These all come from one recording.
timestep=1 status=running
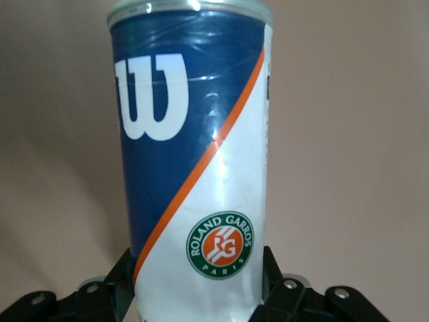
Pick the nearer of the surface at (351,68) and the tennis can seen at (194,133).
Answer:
The tennis can seen at (194,133)
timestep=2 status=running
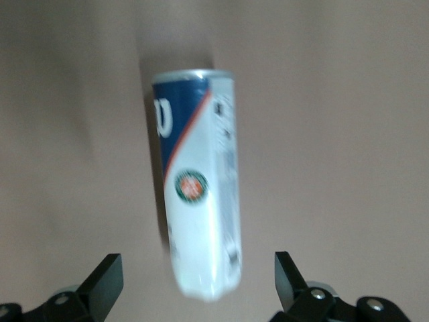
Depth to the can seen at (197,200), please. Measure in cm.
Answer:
~23.2 centimetres
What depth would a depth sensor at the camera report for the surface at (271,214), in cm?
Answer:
~31.6 centimetres
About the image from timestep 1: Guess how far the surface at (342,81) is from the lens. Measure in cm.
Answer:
~27.2 centimetres
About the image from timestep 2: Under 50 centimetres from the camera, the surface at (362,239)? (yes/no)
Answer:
Yes
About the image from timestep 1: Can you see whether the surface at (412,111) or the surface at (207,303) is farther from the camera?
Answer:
The surface at (412,111)
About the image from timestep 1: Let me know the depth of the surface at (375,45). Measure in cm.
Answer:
~27.7 centimetres
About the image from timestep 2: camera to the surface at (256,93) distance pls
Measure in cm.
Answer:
~28.0 centimetres
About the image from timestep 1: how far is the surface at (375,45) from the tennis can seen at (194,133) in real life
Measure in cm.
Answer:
~28.0 centimetres
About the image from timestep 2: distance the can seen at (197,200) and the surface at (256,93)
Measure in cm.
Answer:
~13.3 centimetres
